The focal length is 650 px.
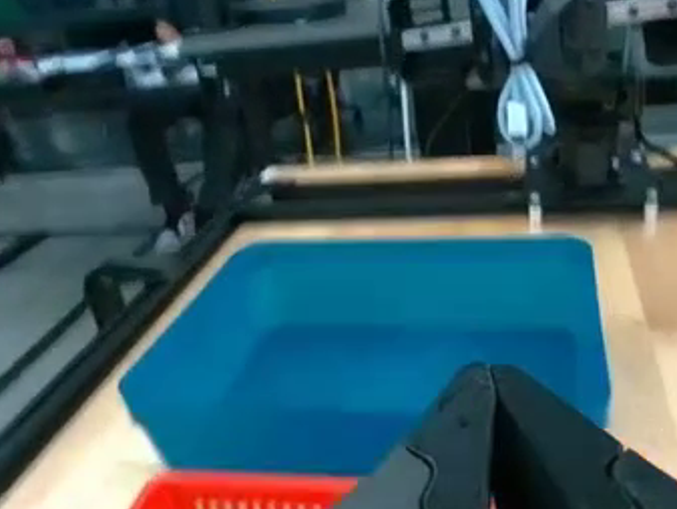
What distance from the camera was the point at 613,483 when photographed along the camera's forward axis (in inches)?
2.43

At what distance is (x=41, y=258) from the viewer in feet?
9.750

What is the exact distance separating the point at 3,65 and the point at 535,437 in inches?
100.15

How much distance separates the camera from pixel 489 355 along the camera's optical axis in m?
0.433

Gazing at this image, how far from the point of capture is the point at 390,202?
67.3cm

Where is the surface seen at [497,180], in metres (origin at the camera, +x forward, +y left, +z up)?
(0.681, -0.170, 0.079)

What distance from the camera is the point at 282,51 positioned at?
0.975 metres

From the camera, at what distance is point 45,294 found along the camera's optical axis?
2.631 meters

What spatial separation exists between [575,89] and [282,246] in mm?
290

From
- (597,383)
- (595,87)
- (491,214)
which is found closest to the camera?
(597,383)

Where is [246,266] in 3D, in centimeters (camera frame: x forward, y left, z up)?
(49.2, 6.6, -0.9)

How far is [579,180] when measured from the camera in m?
0.604

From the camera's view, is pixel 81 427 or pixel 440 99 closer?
pixel 81 427

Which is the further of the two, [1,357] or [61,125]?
[61,125]

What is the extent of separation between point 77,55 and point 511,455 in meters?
2.434

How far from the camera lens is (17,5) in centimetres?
356.3

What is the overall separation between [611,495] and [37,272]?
3.058 metres

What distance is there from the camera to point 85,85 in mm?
2059

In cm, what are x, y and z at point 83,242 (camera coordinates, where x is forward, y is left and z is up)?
(307.3, 113.6, 5.1)

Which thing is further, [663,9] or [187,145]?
[187,145]

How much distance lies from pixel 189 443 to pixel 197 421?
0.021m

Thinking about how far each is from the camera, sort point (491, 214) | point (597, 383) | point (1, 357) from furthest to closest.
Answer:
point (1, 357), point (491, 214), point (597, 383)

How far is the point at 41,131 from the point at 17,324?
1782mm
